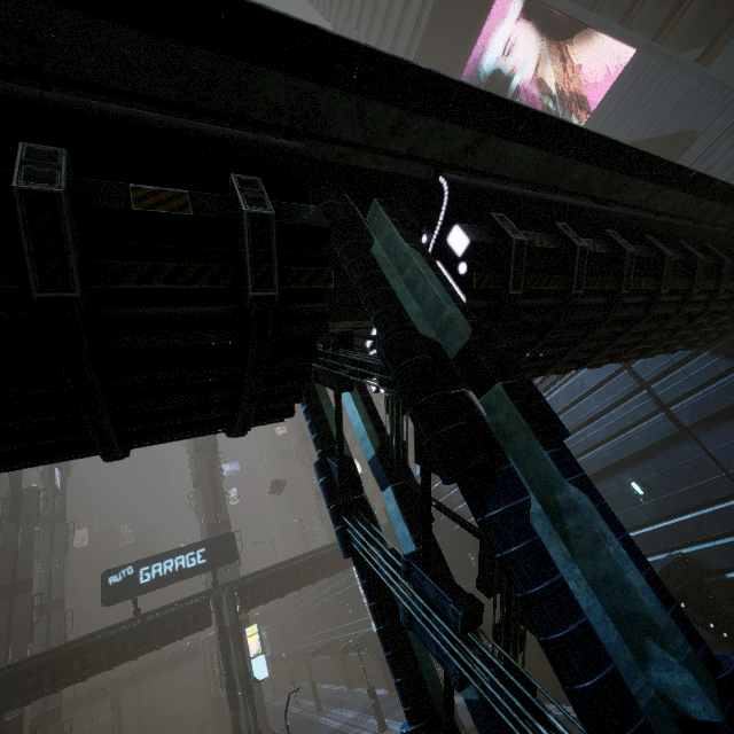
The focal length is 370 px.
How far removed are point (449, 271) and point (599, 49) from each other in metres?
54.5

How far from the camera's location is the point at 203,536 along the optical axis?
45.4 meters

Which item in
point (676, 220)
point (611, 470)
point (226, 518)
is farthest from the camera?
point (226, 518)

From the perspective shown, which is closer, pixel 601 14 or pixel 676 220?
pixel 676 220

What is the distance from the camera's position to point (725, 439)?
11820 millimetres

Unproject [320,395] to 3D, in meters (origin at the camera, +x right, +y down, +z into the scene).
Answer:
(-0.74, 0.44, 5.81)

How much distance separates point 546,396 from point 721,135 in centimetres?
1658

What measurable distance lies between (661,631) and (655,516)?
48.9ft

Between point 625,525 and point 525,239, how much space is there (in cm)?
1544

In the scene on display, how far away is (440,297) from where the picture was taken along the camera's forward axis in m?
3.92

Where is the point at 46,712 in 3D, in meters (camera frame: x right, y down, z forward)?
(-28.74, 31.00, 32.91)

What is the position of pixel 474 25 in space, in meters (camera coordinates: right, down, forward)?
(9.06, -28.83, 31.02)

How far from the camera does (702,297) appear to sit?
783 cm

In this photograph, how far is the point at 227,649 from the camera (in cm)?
2439

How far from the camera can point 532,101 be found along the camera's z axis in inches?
1693

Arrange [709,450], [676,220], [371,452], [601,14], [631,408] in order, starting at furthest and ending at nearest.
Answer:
[601,14] > [631,408] > [709,450] > [676,220] > [371,452]

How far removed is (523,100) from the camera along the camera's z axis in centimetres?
4244

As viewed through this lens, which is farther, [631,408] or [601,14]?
[601,14]

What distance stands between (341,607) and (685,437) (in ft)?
136

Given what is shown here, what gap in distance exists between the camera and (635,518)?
47.1 ft

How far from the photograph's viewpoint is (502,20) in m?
46.7

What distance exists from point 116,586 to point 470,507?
28.1 metres

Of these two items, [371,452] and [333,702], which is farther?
[333,702]
